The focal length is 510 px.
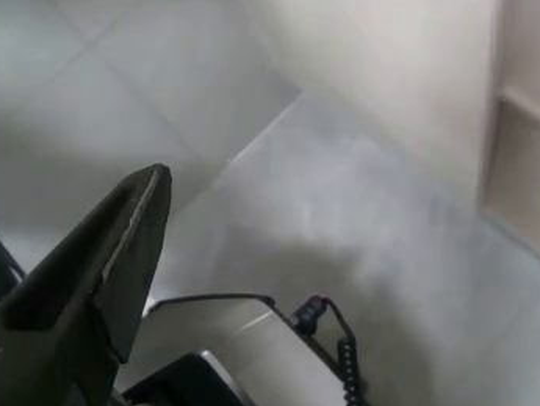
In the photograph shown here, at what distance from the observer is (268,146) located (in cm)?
101.3

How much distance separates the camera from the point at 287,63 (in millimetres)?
878

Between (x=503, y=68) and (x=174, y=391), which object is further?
(x=174, y=391)

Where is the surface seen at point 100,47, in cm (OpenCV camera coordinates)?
(-22.5, -21.0, 71.2)

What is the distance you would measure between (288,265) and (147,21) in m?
0.468

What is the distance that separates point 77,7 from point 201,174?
1.381 feet

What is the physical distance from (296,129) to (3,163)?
493 millimetres

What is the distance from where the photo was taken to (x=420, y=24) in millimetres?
440

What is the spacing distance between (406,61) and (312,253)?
0.468m

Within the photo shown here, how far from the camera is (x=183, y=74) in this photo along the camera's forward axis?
0.826 m

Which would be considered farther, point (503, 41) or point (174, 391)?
point (174, 391)

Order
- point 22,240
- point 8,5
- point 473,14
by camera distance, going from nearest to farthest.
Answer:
point 473,14, point 8,5, point 22,240

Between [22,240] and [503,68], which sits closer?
[503,68]

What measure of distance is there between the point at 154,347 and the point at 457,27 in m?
0.554

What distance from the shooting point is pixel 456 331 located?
753 mm

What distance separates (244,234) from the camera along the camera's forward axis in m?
0.989

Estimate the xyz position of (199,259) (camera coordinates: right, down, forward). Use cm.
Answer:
(-13.3, 11.0, 102.1)

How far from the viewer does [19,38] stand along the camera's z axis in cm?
64.6

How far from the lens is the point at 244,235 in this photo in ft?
3.242

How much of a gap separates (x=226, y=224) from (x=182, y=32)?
1.264 feet

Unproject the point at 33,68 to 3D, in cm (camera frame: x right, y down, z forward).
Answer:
(-29.7, -17.2, 68.0)

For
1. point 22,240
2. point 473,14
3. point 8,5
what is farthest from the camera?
point 22,240

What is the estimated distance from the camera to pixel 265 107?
3.259 ft
